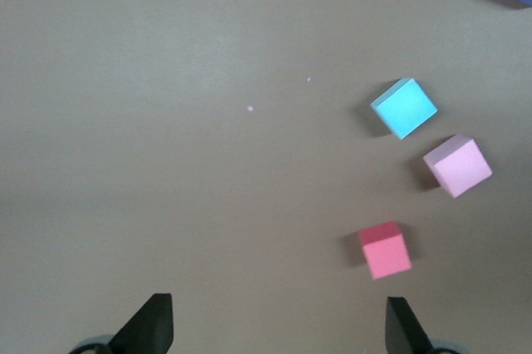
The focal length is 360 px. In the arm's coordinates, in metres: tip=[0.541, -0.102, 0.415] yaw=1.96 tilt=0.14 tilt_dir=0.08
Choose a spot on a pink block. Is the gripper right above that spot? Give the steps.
Pink block: at (384, 245)
Where the gripper would land: (306, 158)
Error right in the picture ≈ 0.117 m
Error up in the picture ≈ -0.127 m
Picture right, in the arm's axes = (cos(yaw), sin(yaw)) = (cos(1.96), sin(1.96)) = (-0.379, 0.925)
Picture up, in the arm's axes = (-sin(yaw), cos(yaw)) = (-0.925, -0.379)
Move = error right × picture right + error up × picture up = 0.117 × (-0.379, 0.925) + (-0.127) × (-0.925, -0.379) = (0.073, 0.156) m
New position = tip + move = (0.541, -0.102) + (0.073, 0.156) = (0.614, 0.054) m
Length of the move = √(0.073² + 0.156²) = 0.172 m
Lined up (within 0.02 m)? 0.172 ≥ 0.02, so no
